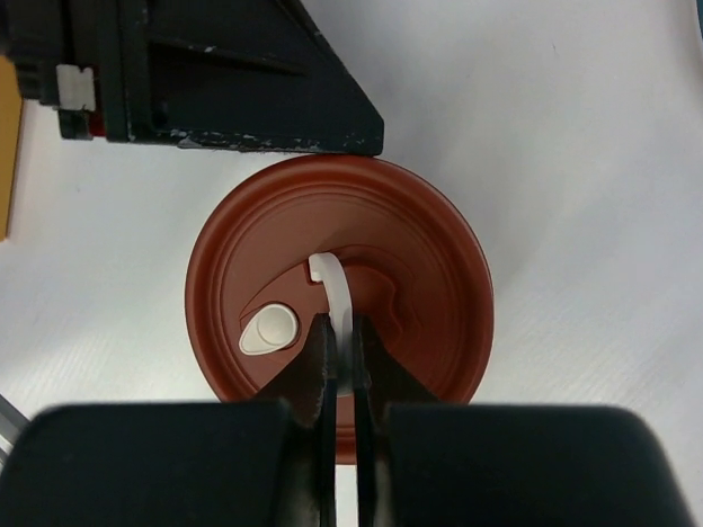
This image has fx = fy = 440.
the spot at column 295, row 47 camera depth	127 mm.
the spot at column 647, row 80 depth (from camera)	178 mm.
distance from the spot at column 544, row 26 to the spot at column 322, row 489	198 mm.
